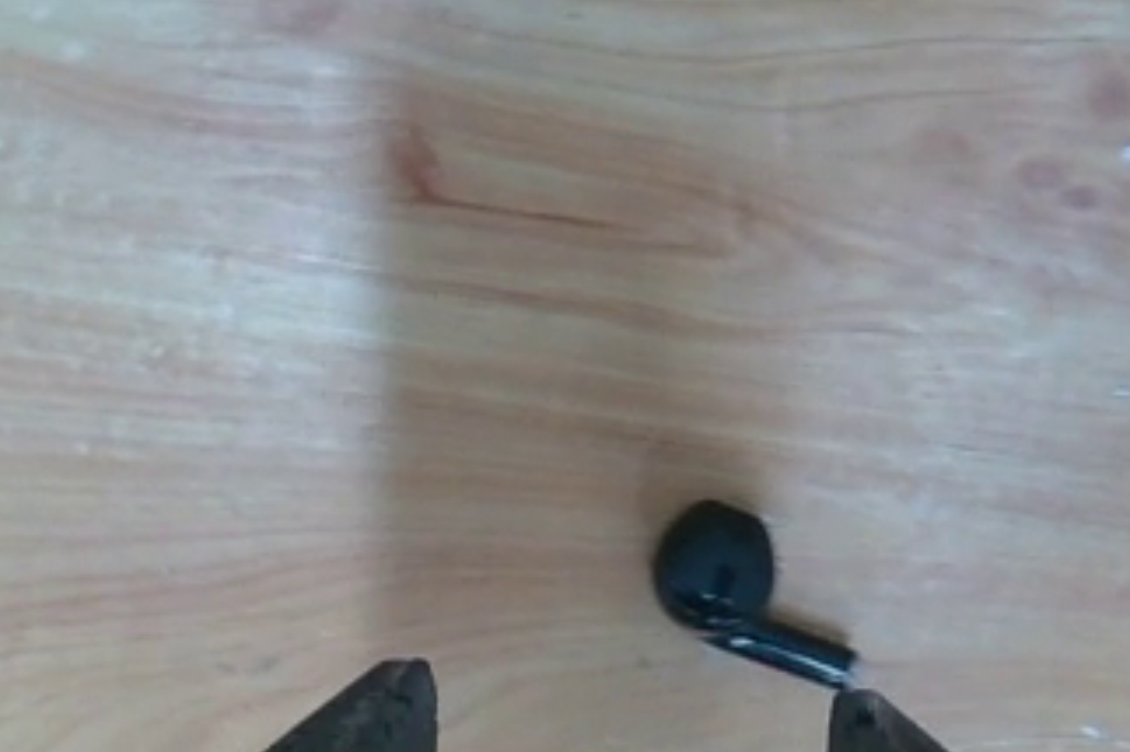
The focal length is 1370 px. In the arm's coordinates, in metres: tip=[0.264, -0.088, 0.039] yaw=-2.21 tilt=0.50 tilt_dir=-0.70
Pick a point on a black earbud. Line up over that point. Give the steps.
Black earbud: pixel (711, 568)
Going straight down, the gripper lands at: (616, 597)
Offset right in the image ≈ 0.012 m
Offset up in the image ≈ 0.006 m
Image right, in the arm's axes = (cos(yaw), sin(yaw)) = (cos(-2.21), sin(-2.21)) = (-0.597, -0.803)
Image up, in the arm's axes = (-sin(yaw), cos(yaw)) = (0.803, -0.597)
Move = offset right × image right + offset up × image up = 0.012 × (-0.597, -0.803) + 0.006 × (0.803, -0.597) = (-0.002, -0.013) m
Target = tip + move = (0.264, -0.088) + (-0.002, -0.013) = (0.262, -0.101) m
Distance to move = √((-0.002)² + (-0.013)²) = 0.013 m
Already lined up (within 0.02 m)? 0.013 < 0.02, so yes
